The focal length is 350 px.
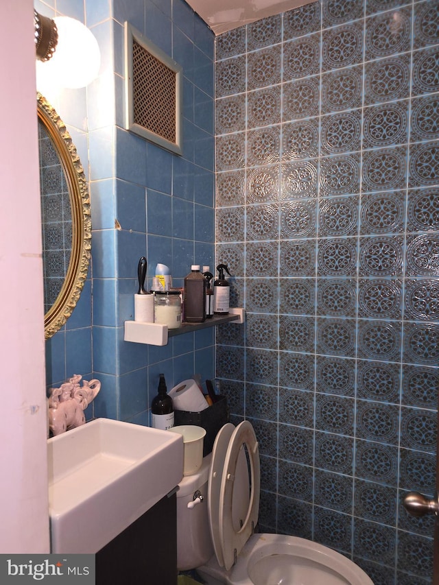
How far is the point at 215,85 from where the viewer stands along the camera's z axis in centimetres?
165

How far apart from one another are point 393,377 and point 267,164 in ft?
3.34

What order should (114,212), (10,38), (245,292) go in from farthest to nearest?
(245,292)
(114,212)
(10,38)

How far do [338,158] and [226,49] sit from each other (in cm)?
75

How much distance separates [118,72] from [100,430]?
1.13 meters

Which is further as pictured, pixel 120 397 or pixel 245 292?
pixel 245 292

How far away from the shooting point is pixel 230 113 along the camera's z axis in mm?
1625

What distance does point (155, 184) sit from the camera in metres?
1.30

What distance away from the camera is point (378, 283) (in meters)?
1.36

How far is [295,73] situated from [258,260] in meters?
0.79

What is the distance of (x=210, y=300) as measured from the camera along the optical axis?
1.49 m

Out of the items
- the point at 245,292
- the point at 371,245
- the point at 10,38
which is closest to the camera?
the point at 10,38

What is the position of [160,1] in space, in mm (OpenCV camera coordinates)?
(-218, -1072, 1298)

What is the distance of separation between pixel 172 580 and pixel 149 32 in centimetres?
177

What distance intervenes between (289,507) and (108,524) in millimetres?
1085

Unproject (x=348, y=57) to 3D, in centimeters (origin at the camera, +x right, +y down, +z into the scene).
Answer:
(50, -92, 138)

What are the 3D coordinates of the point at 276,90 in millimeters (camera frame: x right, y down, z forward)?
(246, -870, 1517)

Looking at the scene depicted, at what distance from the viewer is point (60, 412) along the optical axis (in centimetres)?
101

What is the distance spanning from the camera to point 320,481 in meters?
1.50

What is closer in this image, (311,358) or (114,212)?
(114,212)

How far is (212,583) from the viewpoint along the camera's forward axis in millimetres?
1265

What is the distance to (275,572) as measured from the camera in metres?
1.34

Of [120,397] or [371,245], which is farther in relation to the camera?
[371,245]
